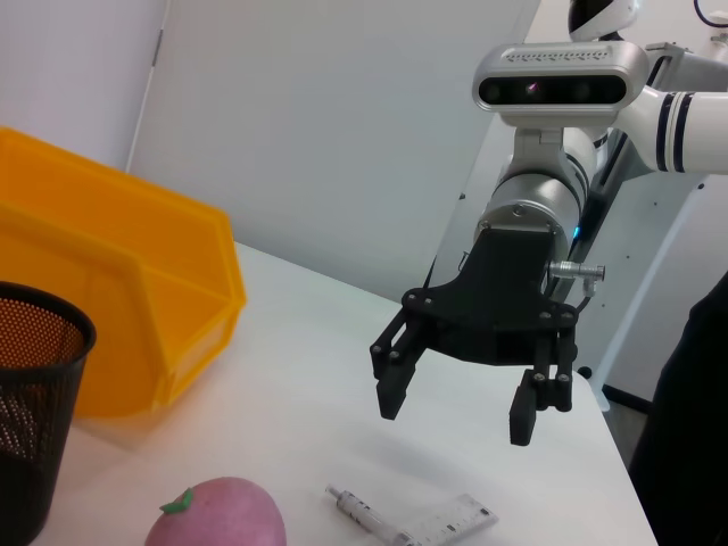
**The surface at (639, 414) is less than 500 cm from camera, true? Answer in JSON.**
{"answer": true}

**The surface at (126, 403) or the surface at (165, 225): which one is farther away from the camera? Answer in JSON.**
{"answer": "surface at (165, 225)"}

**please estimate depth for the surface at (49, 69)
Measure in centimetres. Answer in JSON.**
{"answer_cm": 61.9}

